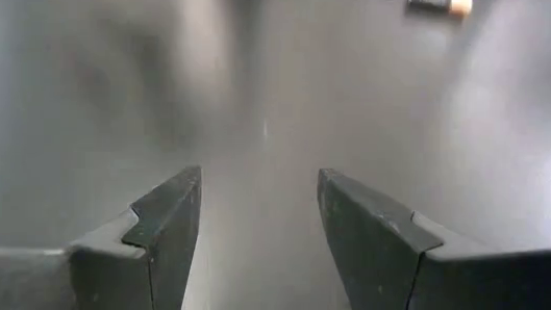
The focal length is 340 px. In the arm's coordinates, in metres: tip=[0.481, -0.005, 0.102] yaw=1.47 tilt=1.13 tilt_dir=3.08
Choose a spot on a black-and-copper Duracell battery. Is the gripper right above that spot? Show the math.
Black-and-copper Duracell battery: at (443, 3)
Going straight down, the gripper lands at: (264, 287)
Offset right in the image ≈ 0.194 m
Offset up in the image ≈ 0.254 m
Image right, in the arm's axes = (cos(yaw), sin(yaw)) = (cos(1.47), sin(1.47)) = (0.101, 0.995)
Image up, in the arm's axes = (-sin(yaw), cos(yaw)) = (-0.995, 0.101)
Move = offset right × image right + offset up × image up = 0.194 × (0.101, 0.995) + 0.254 × (-0.995, 0.101) = (-0.233, 0.219) m
New position = tip + move = (0.481, -0.005) + (-0.233, 0.219) = (0.248, 0.214) m
Length of the move = √((-0.233)² + 0.219²) = 0.320 m
Lined up (within 0.02 m)? 0.320 ≥ 0.02, so no
